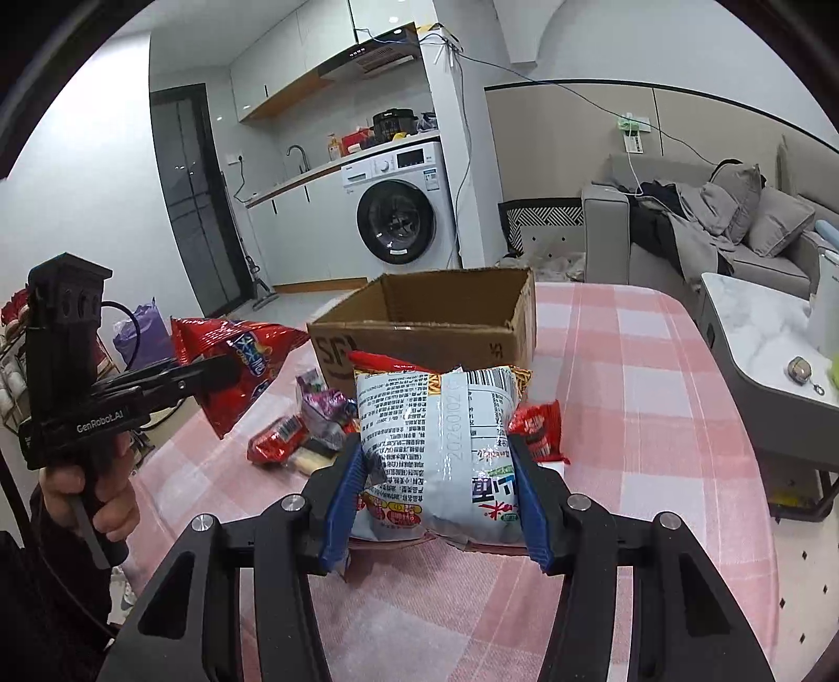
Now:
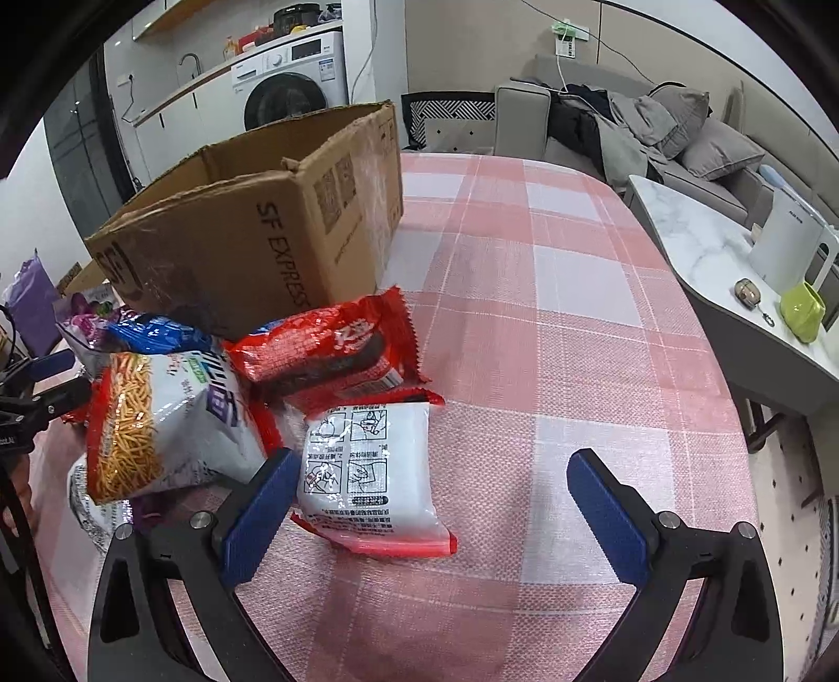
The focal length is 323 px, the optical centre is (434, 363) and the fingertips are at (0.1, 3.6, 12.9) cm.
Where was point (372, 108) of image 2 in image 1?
[525, 273]
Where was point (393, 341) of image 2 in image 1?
[550, 429]
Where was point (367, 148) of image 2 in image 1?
[527, 303]
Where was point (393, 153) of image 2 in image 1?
[535, 301]
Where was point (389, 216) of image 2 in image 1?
[532, 346]
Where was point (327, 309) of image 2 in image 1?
[522, 409]
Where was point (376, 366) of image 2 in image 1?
[540, 442]
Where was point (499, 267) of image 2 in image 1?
[601, 383]
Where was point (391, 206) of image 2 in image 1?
[533, 340]
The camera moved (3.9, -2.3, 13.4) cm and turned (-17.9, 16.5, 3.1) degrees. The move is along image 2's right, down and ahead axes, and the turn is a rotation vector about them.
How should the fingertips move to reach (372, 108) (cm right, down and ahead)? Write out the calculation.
In image 1: (525, 273)
Lens distortion: too large to triangulate
Depth ≈ 19.6 cm
Right of the camera ≈ -5.0 cm
Down from the camera ≈ -20.6 cm
Offset = (right, down, depth) − fingertips = (-5.0, -20.6, 19.6) − (0.1, 3.6, 12.9) = (-5.1, -24.2, 6.7) cm
Between the fingers? no
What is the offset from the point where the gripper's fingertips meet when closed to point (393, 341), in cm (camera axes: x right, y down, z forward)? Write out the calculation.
In image 1: (550, 429)
Lens distortion: too large to triangulate
Depth ≈ 14.2 cm
Right of the camera = (x − centre x) × depth ÷ focal length = (393 − 434) × 14.2 ÷ 323 = -1.8 cm
Down from the camera = (y − centre y) × depth ÷ focal length = (341 − 363) × 14.2 ÷ 323 = -1.0 cm
Offset = (right, down, depth) − fingertips = (-1.8, -1.0, 14.2) − (0.1, 3.6, 12.9) = (-1.9, -4.6, 1.3) cm
Between the fingers? no
